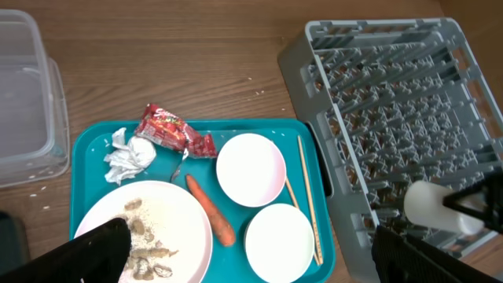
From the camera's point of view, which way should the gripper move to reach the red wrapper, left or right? left
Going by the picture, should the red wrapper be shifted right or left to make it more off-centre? left
